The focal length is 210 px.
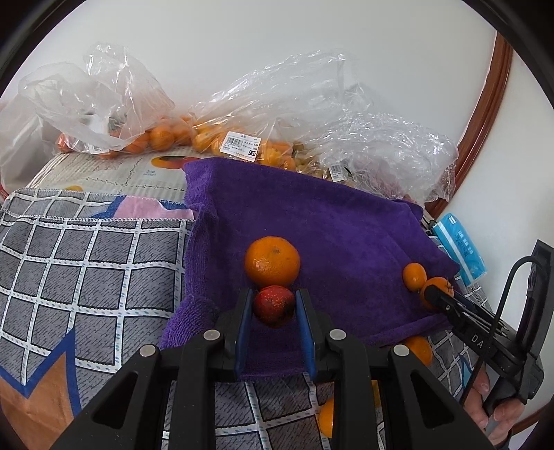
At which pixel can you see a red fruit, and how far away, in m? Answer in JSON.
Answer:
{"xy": [274, 306], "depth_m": 0.111}

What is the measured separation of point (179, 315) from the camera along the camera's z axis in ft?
0.295

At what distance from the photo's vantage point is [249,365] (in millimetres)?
89

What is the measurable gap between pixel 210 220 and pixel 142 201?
9.8 cm

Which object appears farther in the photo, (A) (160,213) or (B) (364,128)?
(B) (364,128)

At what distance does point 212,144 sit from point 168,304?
0.244 metres

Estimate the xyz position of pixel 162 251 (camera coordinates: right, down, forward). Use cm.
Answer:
(-8.5, 0.9, 14.9)

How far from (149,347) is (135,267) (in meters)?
0.091

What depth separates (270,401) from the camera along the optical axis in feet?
0.339

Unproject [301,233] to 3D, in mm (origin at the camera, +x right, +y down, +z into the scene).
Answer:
(30, -8, 225)

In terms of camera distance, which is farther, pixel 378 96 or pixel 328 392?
pixel 378 96

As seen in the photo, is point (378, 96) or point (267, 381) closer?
point (267, 381)

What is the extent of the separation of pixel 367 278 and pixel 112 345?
233 millimetres

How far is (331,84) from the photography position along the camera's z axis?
263mm

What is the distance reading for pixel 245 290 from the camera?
110 millimetres

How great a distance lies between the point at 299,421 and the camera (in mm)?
98

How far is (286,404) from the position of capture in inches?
4.12

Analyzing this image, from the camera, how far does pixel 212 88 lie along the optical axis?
0.951 feet
